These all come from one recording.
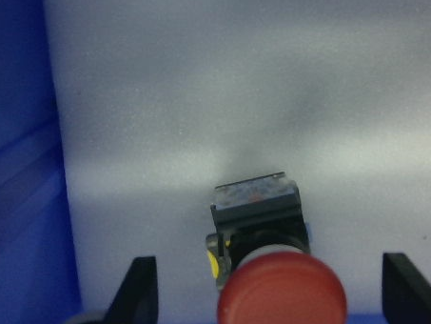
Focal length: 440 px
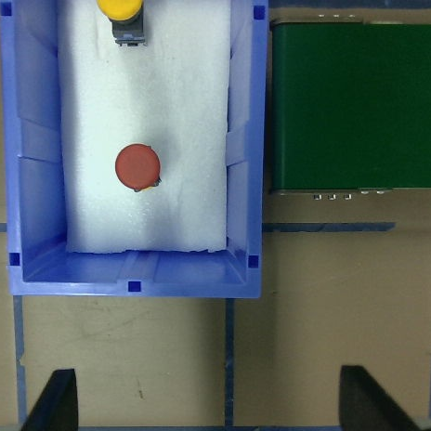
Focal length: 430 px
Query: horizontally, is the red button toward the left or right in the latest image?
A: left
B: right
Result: A
